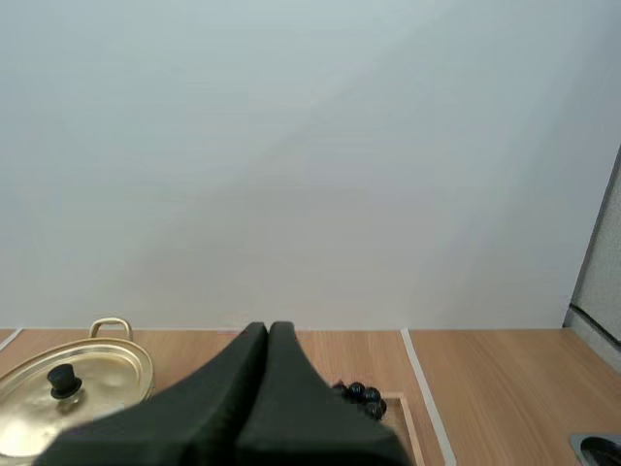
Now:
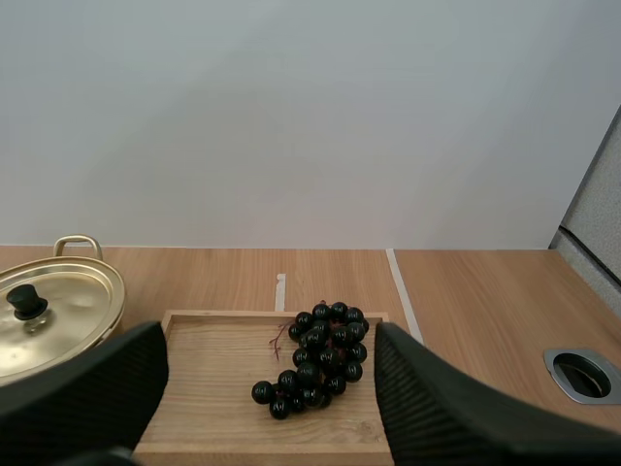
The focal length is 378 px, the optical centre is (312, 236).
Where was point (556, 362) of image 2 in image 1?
[584, 447]
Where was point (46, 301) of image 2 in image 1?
[80, 380]
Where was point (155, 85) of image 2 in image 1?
[191, 185]
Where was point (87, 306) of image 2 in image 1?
[117, 385]
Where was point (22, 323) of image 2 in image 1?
[57, 402]
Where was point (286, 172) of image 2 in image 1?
[304, 257]
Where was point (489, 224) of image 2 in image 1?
[500, 304]
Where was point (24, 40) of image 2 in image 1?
[89, 153]
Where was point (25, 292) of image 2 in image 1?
[64, 371]
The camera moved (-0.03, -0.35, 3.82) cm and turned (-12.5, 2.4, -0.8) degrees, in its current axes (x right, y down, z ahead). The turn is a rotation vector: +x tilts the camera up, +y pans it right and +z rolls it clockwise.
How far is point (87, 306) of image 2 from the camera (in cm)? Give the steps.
Same point in image 1: (117, 385)
Lens distortion: small
Without the rotation = (117, 385) rotated by (12.5, -2.4, 0.8) degrees = (107, 295)
Shift in x = 107 - 87 = 20 px
Pixels from centre = 107 - 312 = -205 px
Depth = (focal length * move right - pixels from centre * move ahead) / shift = (378 * (-0.03) - (-205) * 3.82) / 20 = (-11.34 - (-783.1)) / 20 = 771.76 / 20 = 38.6 cm
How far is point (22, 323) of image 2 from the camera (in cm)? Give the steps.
Same point in image 1: (57, 402)
Lens distortion: small
Without the rotation = (57, 402) rotated by (12.5, -2.4, 0.8) degrees = (50, 311)
Shift in x = 50 - 22 = 28 px
Pixels from centre = 50 - 312 = -262 px
Depth = (focal length * move right - pixels from centre * move ahead) / shift = (378 * (-0.03) - (-262) * 3.82) / 28 = (-11.34 - (-1000.84)) / 28 = 989.5 / 28 = 35.3 cm
